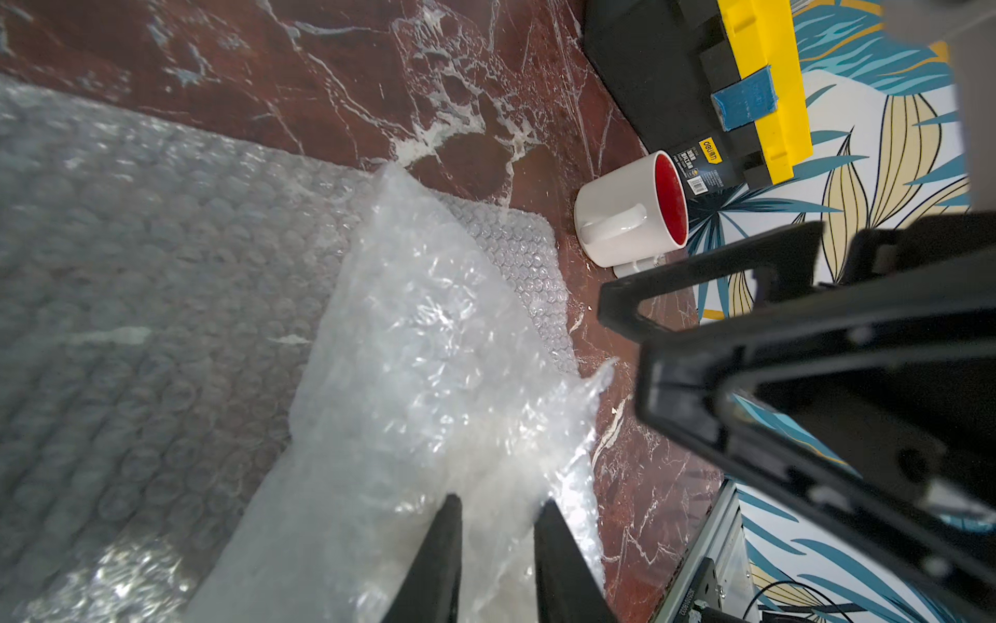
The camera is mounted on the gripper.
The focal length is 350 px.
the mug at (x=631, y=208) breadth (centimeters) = 8.0
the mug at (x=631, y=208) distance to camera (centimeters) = 28.6
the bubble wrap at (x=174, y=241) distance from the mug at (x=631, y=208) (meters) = 0.284
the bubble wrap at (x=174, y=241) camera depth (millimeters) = 129
